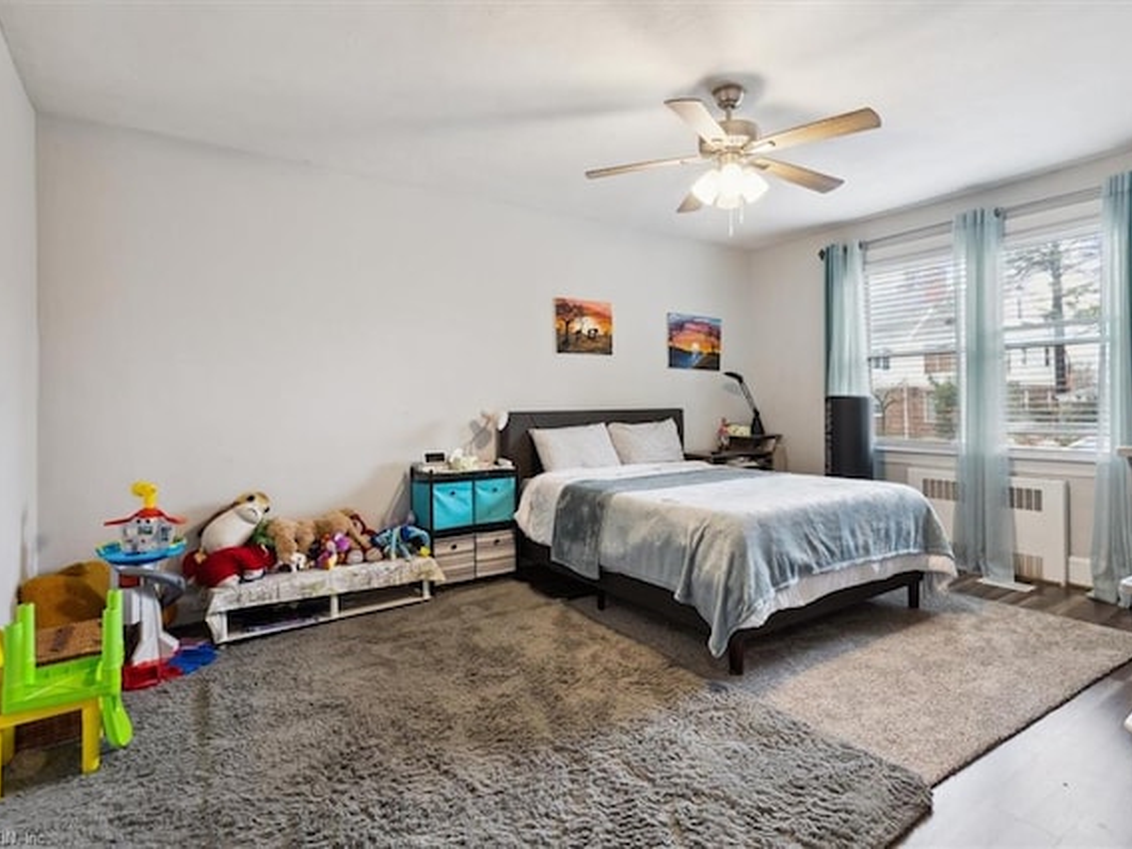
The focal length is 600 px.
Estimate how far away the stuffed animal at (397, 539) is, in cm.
354.3
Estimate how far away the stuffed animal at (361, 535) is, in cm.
348.6
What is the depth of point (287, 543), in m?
3.188
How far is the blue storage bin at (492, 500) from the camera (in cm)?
388.1
